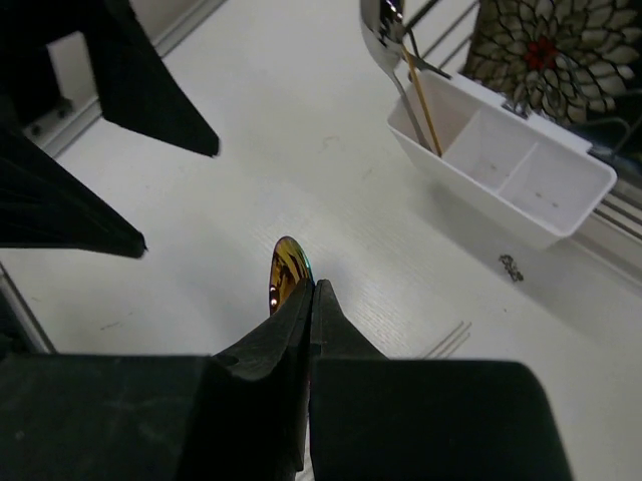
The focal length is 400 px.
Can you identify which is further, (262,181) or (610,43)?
(262,181)

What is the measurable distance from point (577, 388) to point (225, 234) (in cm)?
36.8

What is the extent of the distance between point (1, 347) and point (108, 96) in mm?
364

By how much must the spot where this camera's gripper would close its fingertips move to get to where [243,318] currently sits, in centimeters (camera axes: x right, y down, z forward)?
(-8.3, 6.4, 25.6)

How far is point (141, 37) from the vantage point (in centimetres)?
21.0

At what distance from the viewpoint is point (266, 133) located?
482 mm

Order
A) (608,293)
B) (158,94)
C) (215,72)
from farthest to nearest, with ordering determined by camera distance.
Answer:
(215,72), (608,293), (158,94)

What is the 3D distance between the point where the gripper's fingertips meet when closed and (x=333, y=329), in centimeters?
5.5

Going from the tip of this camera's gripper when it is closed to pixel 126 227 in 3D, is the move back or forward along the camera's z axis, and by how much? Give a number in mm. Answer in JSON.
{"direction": "forward", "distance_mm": 23}

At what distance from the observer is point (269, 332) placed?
3.63 inches

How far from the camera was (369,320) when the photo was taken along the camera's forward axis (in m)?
0.377

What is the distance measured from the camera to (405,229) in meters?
0.401

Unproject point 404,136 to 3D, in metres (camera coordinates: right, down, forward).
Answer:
(0.054, -0.073, 0.285)

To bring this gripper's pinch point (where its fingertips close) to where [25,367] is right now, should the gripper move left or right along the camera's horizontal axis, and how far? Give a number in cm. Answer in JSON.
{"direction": "left", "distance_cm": 2.0}

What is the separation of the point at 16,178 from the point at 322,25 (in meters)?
0.472

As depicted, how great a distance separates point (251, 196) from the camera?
0.454m

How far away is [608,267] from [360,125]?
286 mm

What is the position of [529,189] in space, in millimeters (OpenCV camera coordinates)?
(148, -35, 290)

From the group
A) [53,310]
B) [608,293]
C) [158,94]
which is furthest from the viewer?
[53,310]

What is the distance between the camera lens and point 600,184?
0.239 meters

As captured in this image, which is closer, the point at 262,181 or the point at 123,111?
the point at 123,111

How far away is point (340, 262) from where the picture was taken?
1.326ft

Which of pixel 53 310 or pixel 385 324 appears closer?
pixel 385 324

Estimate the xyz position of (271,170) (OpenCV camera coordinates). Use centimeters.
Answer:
(-6.8, -7.8, 46.2)

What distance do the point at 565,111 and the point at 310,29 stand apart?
0.346 m

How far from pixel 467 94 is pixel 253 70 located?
0.342 metres

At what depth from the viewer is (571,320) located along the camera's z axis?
0.341m
